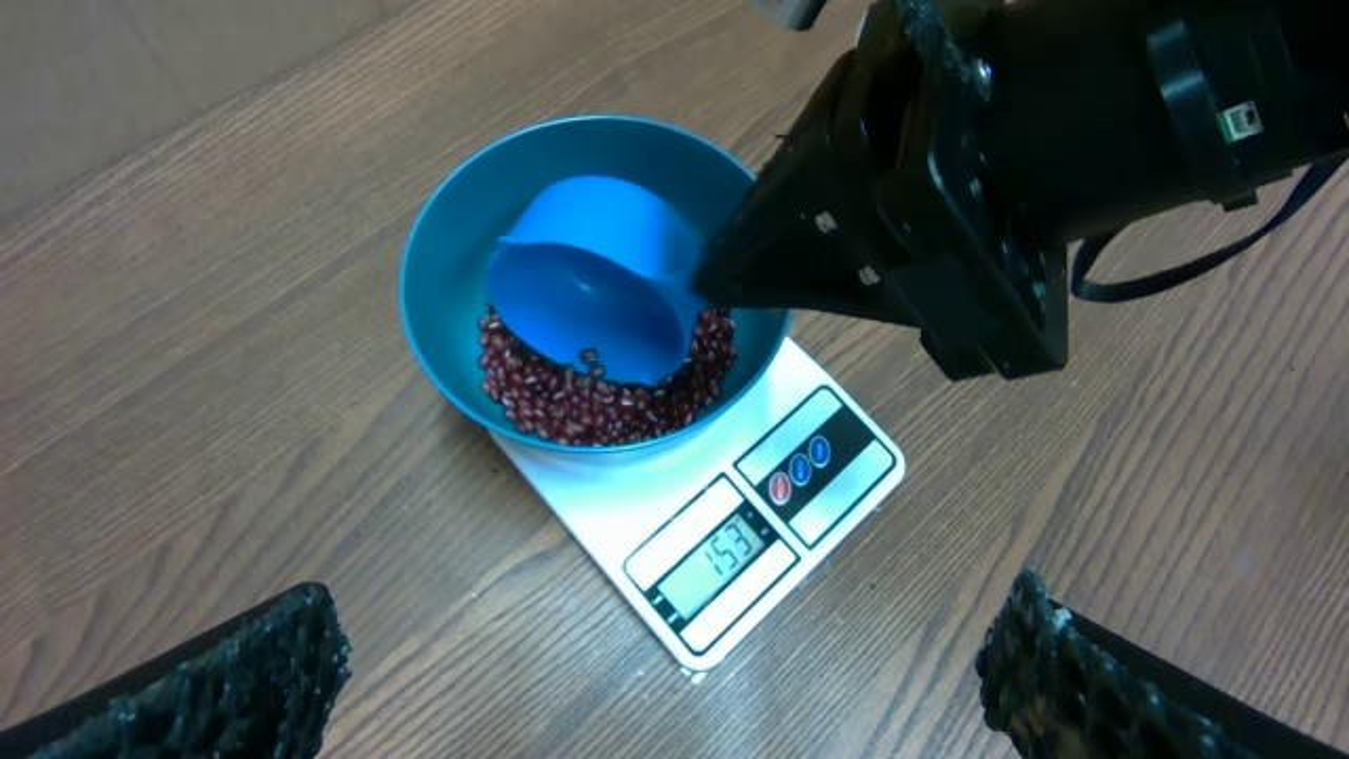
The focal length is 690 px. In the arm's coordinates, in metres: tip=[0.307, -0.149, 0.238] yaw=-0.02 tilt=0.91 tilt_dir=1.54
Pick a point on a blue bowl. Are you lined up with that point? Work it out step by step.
Blue bowl: pixel (643, 150)
Going straight down, the gripper lands at: (661, 690)
Offset right in the picture: about -0.015 m
Offset up in the picture: about 0.238 m
Picture right, in the arm's axes = (cos(yaw), sin(yaw)) = (cos(-0.02), sin(-0.02)) = (1.000, -0.020)
Picture up, in the arm's axes = (-sin(yaw), cos(yaw)) = (0.020, 1.000)
Move = offset right * picture right + offset up * picture up = -0.015 * (1.000, -0.020) + 0.238 * (0.020, 1.000) = (-0.010, 0.238) m
Goal = tip + move = (0.307, -0.149) + (-0.010, 0.238) = (0.297, 0.089) m
Length of the move = sqrt((-0.010)^2 + 0.238^2) = 0.238 m
Lined up (within 0.02 m)? 0.238 >= 0.02, so no
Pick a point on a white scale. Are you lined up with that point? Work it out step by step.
White scale: pixel (705, 517)
Going straight down, the gripper lands at: (661, 690)
Offset right in the picture: about 0.019 m
Offset up in the picture: about 0.075 m
Picture right, in the arm's axes = (cos(yaw), sin(yaw)) = (cos(-0.02), sin(-0.02)) = (1.000, -0.020)
Picture up, in the arm's axes = (-sin(yaw), cos(yaw)) = (0.020, 1.000)
Move = offset right * picture right + offset up * picture up = 0.019 * (1.000, -0.020) + 0.075 * (0.020, 1.000) = (0.021, 0.075) m
Goal = tip + move = (0.307, -0.149) + (0.021, 0.075) = (0.328, -0.074) m
Length of the move = sqrt(0.021^2 + 0.075^2) = 0.078 m
Lined up (within 0.02 m)? 0.078 >= 0.02, so no
